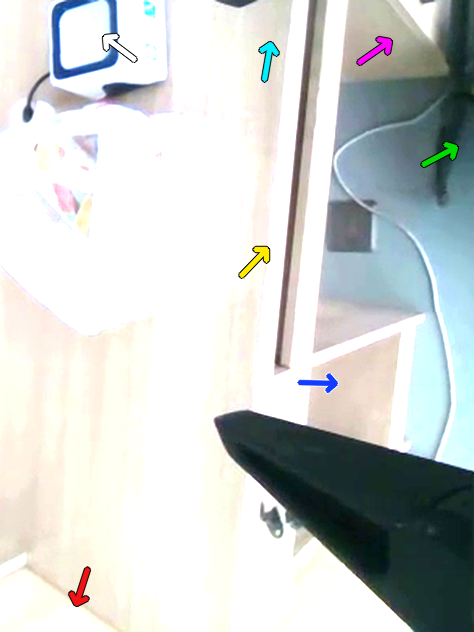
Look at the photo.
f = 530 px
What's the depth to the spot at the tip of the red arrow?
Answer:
It's about 678 mm away.
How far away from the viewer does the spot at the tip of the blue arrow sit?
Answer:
Its depth is about 1106 mm.
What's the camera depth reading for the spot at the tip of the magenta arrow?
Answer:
Roughly 856 mm from the viewpoint.
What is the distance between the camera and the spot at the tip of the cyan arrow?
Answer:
470 mm from the camera.
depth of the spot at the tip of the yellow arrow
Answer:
I'd say 489 mm.
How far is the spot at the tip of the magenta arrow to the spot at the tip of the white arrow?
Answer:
They're about 557 mm apart.
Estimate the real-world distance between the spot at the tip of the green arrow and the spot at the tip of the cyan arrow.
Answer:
695 mm
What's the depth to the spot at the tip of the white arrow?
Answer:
Depth: 511 mm.
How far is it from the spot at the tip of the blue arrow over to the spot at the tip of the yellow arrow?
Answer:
I'd say 672 mm.
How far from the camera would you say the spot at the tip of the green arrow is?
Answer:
Somewhere near 1025 mm.
